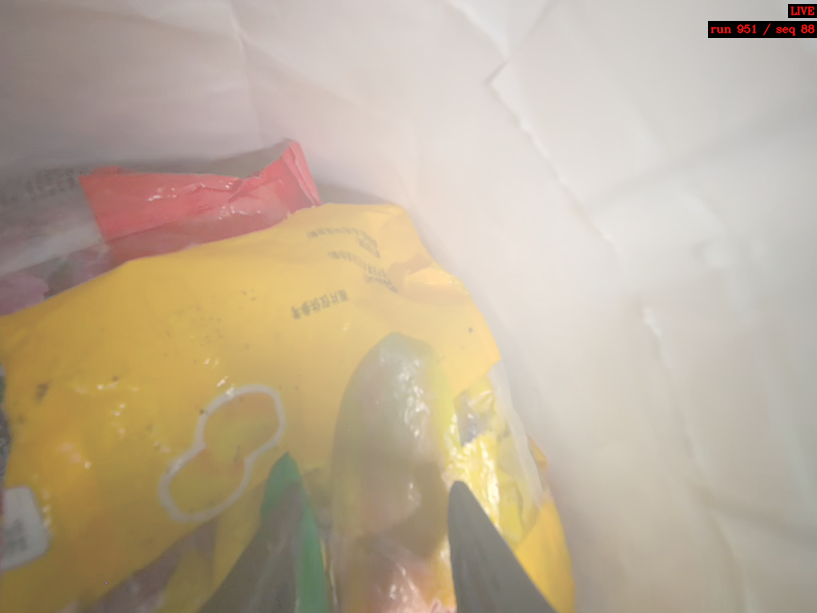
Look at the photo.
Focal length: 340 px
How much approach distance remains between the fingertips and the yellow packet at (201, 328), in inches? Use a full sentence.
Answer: To be level with the yellow packet at (201, 328), the gripper must still advance 0.5 inches.
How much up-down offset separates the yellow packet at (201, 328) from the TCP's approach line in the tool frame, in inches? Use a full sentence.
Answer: Seen from the wrist camera, the yellow packet at (201, 328) sits off the gripper axis vertically, at 1.8 inches up.
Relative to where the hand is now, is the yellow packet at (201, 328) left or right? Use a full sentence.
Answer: The yellow packet at (201, 328) lies to the gripper's left.
